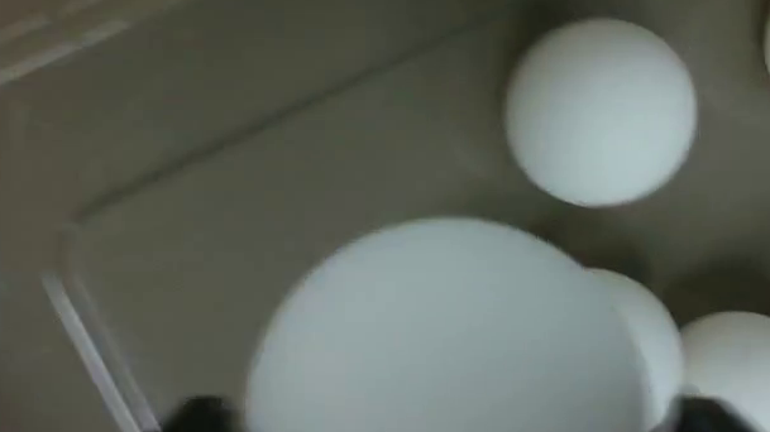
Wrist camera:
narrower than 90 millimetres, the white ball at pixel [603, 90]?

yes

